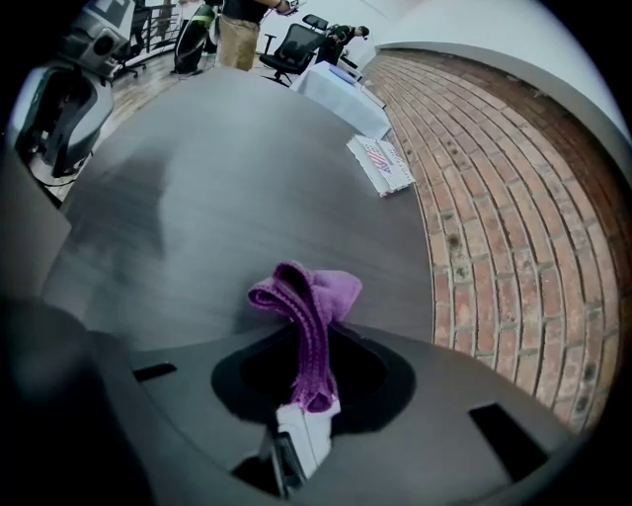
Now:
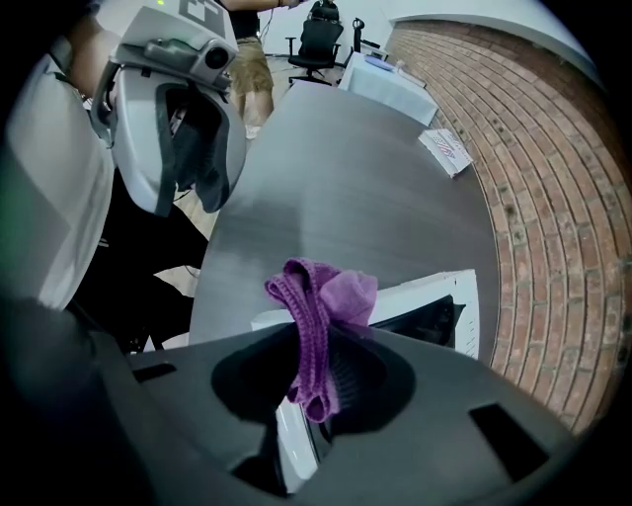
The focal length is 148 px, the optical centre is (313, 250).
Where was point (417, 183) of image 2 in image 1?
[317, 197]
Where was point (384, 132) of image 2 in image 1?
[294, 128]
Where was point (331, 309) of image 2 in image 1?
moved
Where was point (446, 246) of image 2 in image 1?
hidden
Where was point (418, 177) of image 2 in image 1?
[323, 189]
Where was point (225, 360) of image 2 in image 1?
on the gripper
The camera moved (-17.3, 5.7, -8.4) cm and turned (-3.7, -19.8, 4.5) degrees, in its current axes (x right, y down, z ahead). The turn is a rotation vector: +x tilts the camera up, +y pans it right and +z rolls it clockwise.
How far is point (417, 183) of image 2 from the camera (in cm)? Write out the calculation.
Same point in image 1: (317, 197)
Lens distortion: too large to triangulate
Estimated depth ~ 30.3 cm
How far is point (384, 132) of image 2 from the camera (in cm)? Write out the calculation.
Same point in image 1: (294, 128)
Lens distortion: too large to triangulate
Estimated depth ~ 33.4 cm
